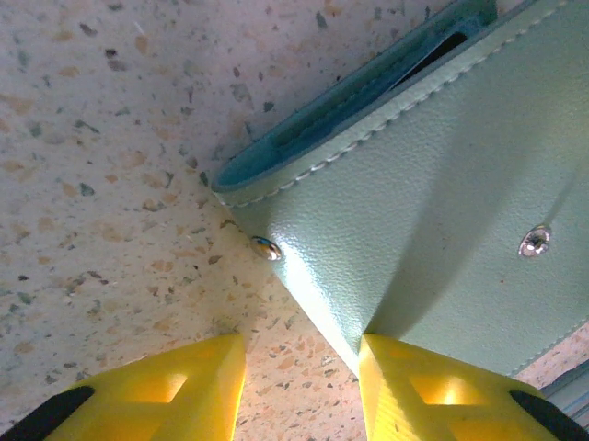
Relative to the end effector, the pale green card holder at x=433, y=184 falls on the right.
